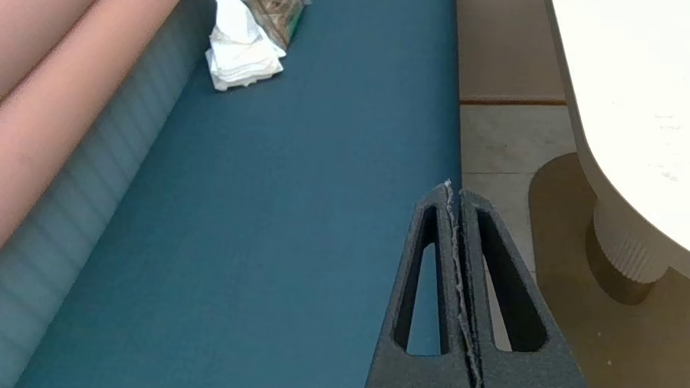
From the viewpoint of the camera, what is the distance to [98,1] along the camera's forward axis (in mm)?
765

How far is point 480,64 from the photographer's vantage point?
1.609m

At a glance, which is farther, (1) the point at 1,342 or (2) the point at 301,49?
(2) the point at 301,49

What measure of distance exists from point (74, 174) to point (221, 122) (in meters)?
0.266

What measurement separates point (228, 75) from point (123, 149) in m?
0.244

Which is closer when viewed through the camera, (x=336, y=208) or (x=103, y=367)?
(x=103, y=367)

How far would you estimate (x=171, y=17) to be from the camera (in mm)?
1016

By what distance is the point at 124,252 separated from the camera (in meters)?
0.761

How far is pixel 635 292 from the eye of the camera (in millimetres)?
1034

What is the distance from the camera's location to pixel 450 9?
118.0cm

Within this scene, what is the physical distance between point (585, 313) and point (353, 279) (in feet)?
2.280

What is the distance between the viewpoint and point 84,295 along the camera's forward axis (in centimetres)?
71.5

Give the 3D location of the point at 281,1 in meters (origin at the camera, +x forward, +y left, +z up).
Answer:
(1.102, 0.127, 0.402)

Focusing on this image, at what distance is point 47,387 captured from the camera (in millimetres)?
623

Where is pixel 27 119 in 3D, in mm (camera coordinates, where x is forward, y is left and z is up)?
(621, 358, 84)

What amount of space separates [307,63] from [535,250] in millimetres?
706

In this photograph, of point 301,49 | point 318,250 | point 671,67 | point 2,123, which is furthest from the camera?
point 301,49

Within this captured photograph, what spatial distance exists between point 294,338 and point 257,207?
9.43 inches

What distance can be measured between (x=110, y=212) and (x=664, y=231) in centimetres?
78.1

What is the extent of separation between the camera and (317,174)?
81.9 centimetres

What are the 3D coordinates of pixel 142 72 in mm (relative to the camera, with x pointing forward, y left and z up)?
(934, 347, 210)

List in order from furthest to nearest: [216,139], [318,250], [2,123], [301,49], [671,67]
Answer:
[301,49] → [216,139] → [318,250] → [2,123] → [671,67]

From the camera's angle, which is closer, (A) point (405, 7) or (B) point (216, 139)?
(B) point (216, 139)
